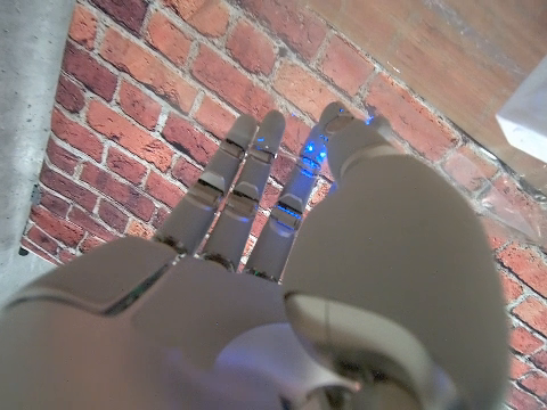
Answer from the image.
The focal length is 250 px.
<question>In three-dimensional space, how far apart are point (52, 119) and point (49, 109)?</question>
<answer>About 21 mm</answer>
<question>In three-dimensional space, how far apart are point (86, 139) and point (2, 89)?</question>
<answer>About 145 mm</answer>
<question>In three-dimensional space, how far apart are point (358, 44) and point (464, 105)?</question>
<answer>About 188 mm</answer>
<question>Which lies at a shorter distance from the camera: point (49, 109) or point (358, 44)?</question>
<answer>Point (358, 44)</answer>
<question>Depth of point (397, 96) from the viewer?</question>
<answer>About 452 mm</answer>
<question>I want to know how far point (464, 105) is from the camera.</question>
<answer>About 345 mm</answer>
